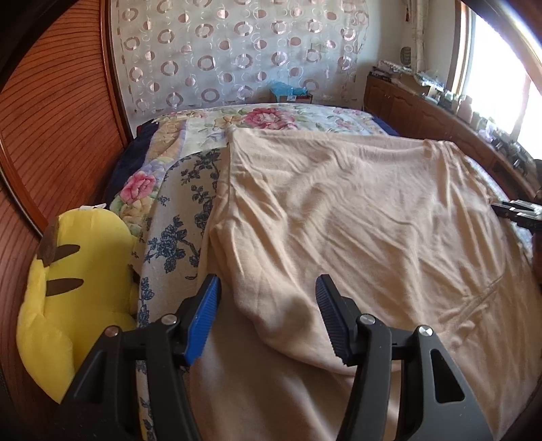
Pick the nearer of the surface at 206,113 and the surface at 168,59.
The surface at 206,113
Point to a cream garment, then give the depth in centimetres.
338,210, 17.3 centimetres
